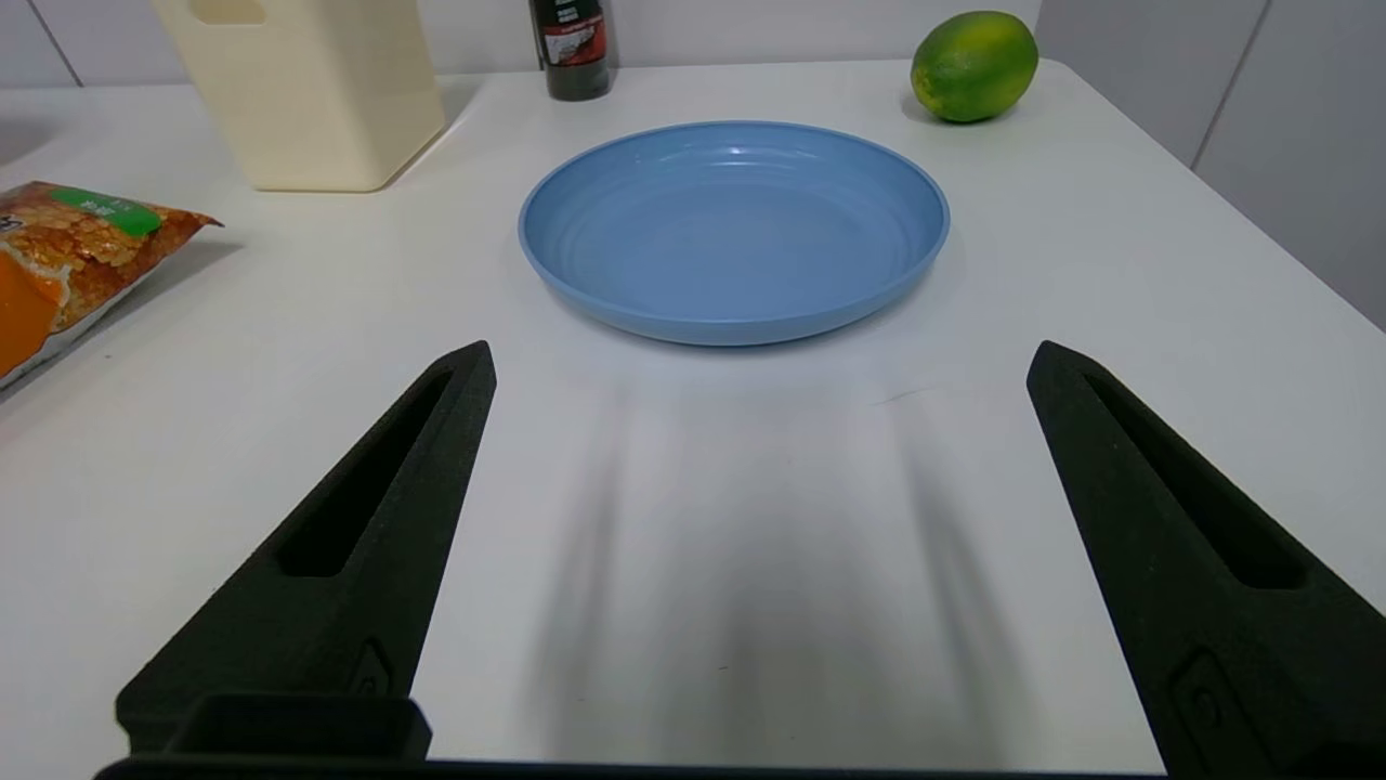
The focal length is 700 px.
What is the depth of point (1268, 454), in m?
0.23
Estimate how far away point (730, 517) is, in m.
0.23
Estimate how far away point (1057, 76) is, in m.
0.53
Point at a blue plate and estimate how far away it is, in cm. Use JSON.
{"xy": [735, 226], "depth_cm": 36.6}
